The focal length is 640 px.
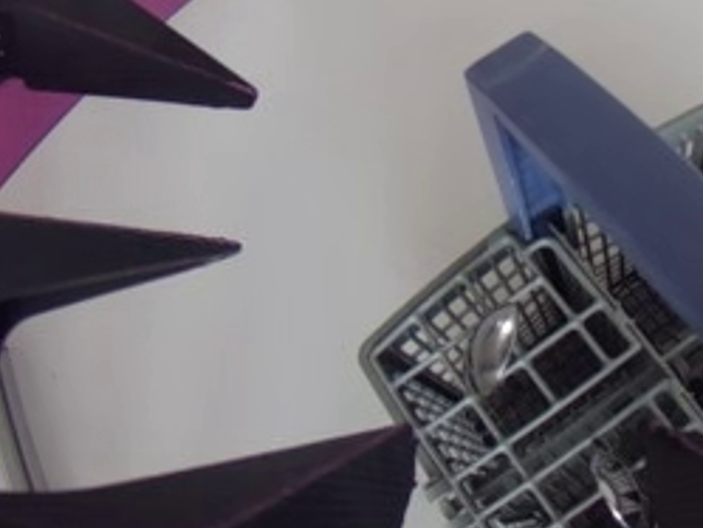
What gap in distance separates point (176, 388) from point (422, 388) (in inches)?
8.79

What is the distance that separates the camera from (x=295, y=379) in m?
0.35

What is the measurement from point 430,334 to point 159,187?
0.30 m

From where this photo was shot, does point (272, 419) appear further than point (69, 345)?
No

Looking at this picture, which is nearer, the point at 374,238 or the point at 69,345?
the point at 374,238

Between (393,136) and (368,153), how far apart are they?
18 mm

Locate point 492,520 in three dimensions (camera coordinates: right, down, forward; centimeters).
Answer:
(3.8, 7.4, 17.2)

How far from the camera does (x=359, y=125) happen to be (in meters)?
0.39

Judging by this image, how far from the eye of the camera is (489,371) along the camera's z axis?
0.594ft

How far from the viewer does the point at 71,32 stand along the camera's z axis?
0.502 feet

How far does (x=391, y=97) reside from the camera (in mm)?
391

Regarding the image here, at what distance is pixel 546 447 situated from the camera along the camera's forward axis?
168mm

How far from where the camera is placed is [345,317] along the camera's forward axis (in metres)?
0.35

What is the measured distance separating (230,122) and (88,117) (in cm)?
17.0

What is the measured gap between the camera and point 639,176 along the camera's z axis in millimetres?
89

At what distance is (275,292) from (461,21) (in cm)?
20.7

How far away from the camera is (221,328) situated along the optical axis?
38.0cm

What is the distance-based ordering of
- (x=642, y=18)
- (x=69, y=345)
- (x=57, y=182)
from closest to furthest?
(x=642, y=18), (x=69, y=345), (x=57, y=182)

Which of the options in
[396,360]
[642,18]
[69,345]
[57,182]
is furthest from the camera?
[57,182]

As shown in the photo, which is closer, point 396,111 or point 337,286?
point 337,286

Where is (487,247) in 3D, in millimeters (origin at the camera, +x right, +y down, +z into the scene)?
(42, -5, 197)

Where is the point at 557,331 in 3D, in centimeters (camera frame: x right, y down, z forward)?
(5.8, 2.0, 17.6)

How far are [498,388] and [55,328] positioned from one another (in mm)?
376
